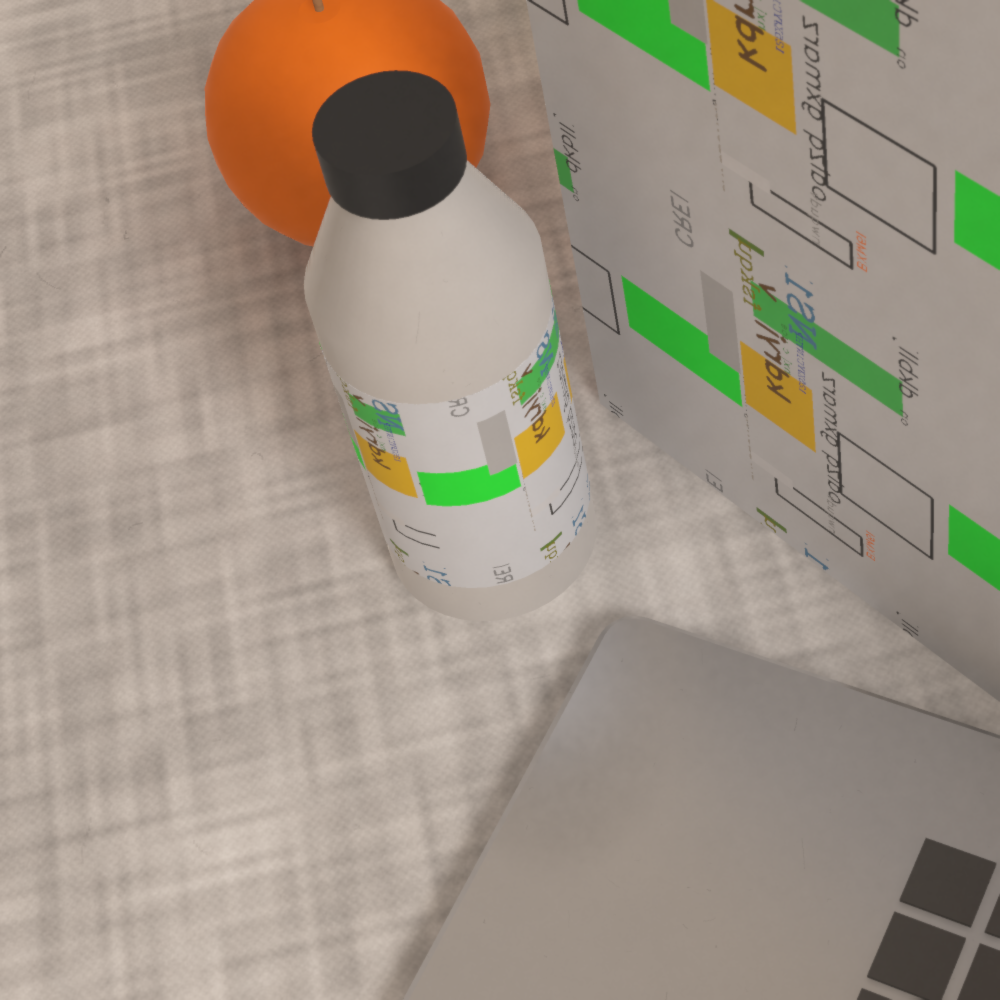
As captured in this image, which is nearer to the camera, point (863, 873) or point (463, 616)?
point (863, 873)

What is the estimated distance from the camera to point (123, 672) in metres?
0.559

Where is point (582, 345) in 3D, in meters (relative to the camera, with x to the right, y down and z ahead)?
(0.022, -0.042, 0.599)

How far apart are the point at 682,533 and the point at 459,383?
103 mm

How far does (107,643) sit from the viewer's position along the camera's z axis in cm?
56.5

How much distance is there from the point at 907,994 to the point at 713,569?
12.5 centimetres

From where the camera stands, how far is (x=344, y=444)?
59.2 centimetres

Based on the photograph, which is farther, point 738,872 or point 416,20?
point 416,20

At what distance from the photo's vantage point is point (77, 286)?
25.25 inches

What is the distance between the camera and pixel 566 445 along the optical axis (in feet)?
1.708

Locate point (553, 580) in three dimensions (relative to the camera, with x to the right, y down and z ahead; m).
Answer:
(0.013, 0.020, 0.547)

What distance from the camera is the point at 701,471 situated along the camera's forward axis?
1.847 ft

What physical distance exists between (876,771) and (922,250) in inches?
5.27

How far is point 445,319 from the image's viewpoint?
18.36 inches

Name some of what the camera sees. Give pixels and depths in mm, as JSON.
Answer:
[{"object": "bottle", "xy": [446, 356], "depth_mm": 470}]

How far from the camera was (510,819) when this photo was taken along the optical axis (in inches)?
19.83

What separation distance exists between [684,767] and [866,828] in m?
0.043

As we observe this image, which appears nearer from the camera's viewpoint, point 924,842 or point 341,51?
point 924,842
